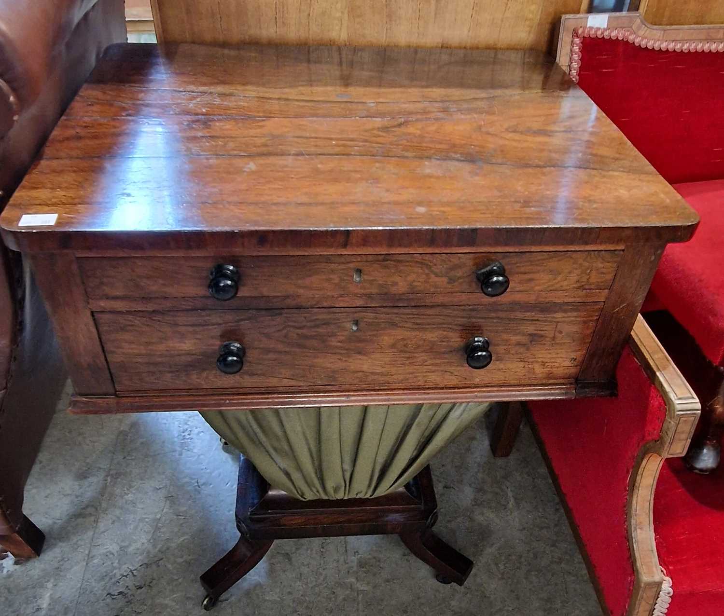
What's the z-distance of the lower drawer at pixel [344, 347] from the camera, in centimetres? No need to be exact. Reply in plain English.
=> Its depth is about 88 centimeters.
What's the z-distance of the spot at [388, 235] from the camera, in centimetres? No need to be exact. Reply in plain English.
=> Its depth is about 79 centimeters.
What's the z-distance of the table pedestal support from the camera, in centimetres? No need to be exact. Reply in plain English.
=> Its depth is about 114 centimeters.
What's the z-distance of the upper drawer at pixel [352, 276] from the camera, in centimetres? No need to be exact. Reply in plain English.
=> Its depth is about 83 centimeters.
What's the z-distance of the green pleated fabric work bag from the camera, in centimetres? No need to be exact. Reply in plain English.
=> Its depth is about 103 centimeters.
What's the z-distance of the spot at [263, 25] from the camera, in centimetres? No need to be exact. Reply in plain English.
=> Its depth is about 111 centimeters.
